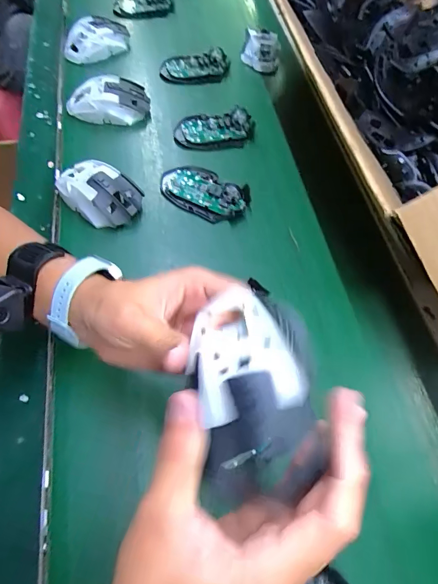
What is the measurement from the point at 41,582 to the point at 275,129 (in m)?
0.581

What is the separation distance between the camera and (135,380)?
1.252ft

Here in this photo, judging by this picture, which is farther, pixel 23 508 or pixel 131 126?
pixel 131 126

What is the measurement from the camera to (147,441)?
367mm

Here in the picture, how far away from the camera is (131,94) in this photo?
0.548 m

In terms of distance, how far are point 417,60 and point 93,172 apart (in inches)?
16.58

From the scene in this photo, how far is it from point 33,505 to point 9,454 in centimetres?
4.6

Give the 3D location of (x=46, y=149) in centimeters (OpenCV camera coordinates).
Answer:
(-23.0, -19.0, 51.3)

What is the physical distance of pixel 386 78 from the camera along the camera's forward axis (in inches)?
20.03

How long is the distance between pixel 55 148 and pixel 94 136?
6.0 cm

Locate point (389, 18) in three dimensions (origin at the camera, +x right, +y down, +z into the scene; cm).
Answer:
(23.1, -37.2, 52.3)

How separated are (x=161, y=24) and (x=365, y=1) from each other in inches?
14.78

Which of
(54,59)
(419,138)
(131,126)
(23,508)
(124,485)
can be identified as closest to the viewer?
(23,508)

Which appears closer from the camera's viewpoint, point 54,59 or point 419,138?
point 419,138

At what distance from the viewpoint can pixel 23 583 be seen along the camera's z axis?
11.43 inches

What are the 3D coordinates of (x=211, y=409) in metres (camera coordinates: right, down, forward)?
(-0.004, 0.060, 0.196)

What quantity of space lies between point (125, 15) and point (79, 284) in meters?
0.672

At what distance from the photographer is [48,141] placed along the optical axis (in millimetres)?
515

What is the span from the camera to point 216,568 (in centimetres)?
17.7

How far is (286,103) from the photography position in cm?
64.7

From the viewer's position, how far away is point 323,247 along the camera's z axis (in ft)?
1.582

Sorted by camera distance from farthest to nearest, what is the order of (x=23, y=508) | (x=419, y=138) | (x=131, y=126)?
(x=131, y=126) → (x=419, y=138) → (x=23, y=508)
